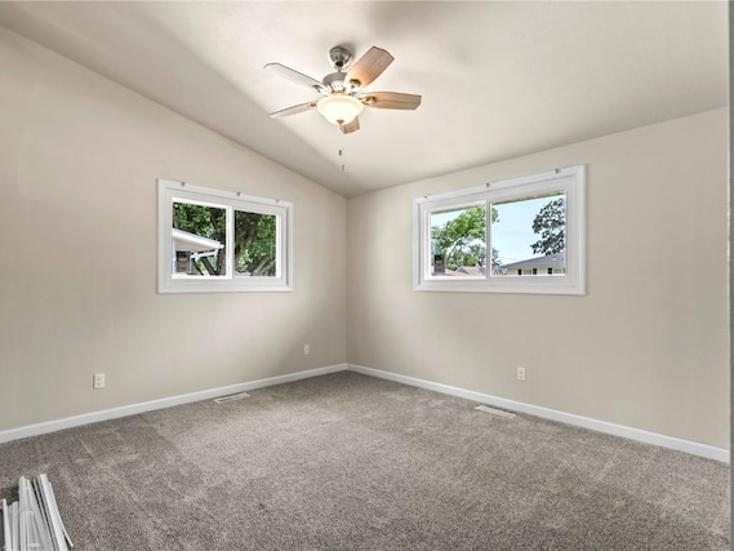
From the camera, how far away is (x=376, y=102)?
2.73 m

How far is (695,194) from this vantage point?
117 inches

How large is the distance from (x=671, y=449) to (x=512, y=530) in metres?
1.75

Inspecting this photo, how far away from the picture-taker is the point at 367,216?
5.26 m

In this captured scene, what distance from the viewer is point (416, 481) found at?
8.21ft

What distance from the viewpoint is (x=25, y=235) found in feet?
10.1

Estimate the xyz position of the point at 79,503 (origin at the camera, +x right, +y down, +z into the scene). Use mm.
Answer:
(-1534, 1216, 2171)

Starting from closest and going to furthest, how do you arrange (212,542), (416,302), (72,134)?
(212,542) < (72,134) < (416,302)

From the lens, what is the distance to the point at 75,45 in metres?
3.11

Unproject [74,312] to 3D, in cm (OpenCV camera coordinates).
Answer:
(-238, 30, 330)

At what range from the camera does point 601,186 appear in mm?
3383

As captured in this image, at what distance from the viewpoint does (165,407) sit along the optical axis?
3.80 meters

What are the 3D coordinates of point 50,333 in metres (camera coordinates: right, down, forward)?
(-2.48, 0.45, 3.18)

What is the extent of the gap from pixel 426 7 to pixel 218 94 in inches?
77.8

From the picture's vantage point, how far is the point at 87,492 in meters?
2.28

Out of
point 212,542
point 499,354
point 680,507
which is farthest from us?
point 499,354

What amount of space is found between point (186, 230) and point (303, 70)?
203 centimetres

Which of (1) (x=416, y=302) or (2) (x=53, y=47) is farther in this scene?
(1) (x=416, y=302)

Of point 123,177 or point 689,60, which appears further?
point 123,177

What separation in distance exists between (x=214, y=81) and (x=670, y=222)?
357 centimetres

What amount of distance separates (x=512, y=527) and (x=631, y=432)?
1.72 meters

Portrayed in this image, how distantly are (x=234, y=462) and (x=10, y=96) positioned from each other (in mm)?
3128

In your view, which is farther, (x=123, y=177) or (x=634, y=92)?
(x=123, y=177)
